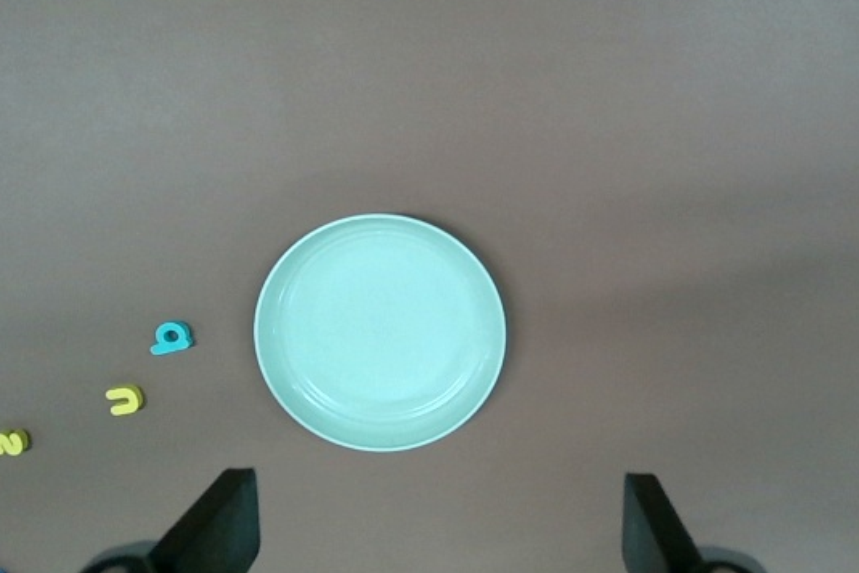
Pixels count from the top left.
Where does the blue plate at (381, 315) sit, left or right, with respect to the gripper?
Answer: For the blue plate at (381, 315), it's left.
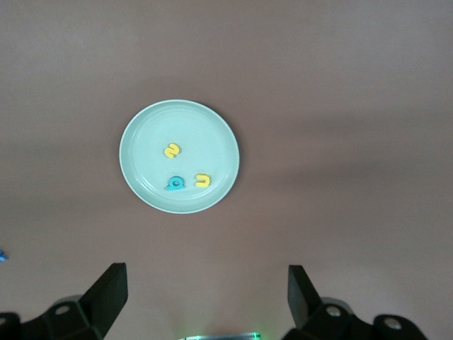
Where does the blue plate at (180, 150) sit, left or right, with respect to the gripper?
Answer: For the blue plate at (180, 150), it's left.
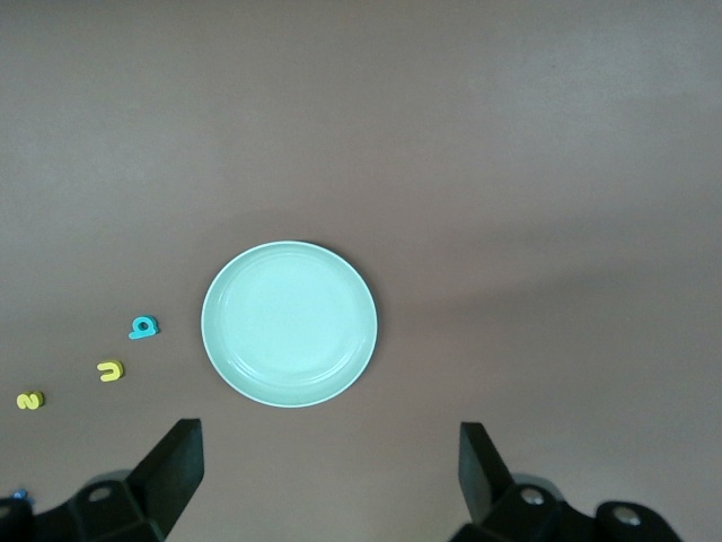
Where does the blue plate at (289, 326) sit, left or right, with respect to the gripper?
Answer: For the blue plate at (289, 326), it's left.
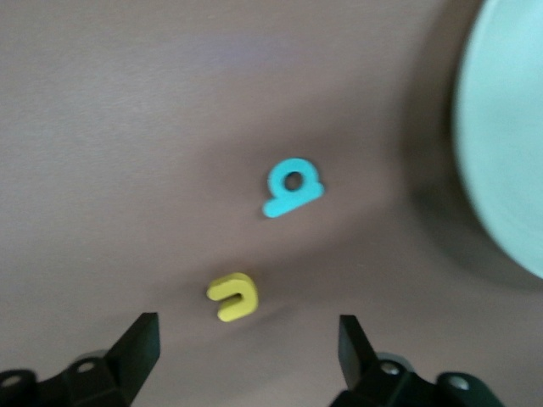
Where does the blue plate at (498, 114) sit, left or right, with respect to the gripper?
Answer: For the blue plate at (498, 114), it's right.
